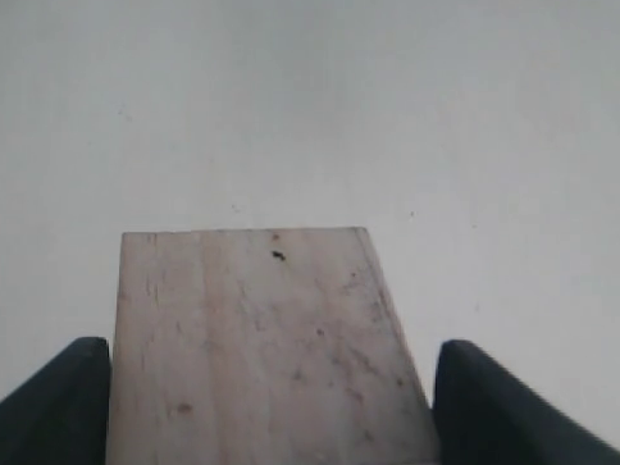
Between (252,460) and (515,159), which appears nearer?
(252,460)

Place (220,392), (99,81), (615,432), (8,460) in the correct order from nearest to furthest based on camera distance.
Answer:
(8,460)
(220,392)
(615,432)
(99,81)

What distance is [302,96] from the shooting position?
0.43 m

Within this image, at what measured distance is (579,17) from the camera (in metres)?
0.46

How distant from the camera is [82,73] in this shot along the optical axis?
1.497 feet

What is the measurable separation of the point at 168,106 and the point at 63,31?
0.419 feet

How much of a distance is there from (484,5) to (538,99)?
0.320 ft

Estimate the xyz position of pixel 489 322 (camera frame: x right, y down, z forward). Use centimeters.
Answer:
(9.4, 4.7, 34.2)

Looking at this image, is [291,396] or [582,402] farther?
[582,402]

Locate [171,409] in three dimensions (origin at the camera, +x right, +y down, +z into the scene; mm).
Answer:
(-22, 29, 102)

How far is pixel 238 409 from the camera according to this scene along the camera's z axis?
9.0cm

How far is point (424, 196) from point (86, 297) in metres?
0.21

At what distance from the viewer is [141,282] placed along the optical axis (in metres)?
0.12

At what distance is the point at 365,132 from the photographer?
0.41 m

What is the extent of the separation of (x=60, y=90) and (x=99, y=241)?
0.14 meters

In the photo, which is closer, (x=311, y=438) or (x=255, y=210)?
(x=311, y=438)

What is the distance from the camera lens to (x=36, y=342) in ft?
1.14

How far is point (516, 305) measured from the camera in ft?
1.14

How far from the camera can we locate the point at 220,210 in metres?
0.39

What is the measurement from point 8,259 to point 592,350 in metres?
0.33

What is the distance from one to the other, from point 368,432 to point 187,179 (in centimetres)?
31.6

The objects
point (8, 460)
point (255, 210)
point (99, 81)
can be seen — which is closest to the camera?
point (8, 460)

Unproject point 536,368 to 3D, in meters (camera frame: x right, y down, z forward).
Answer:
(0.113, 0.068, 0.328)
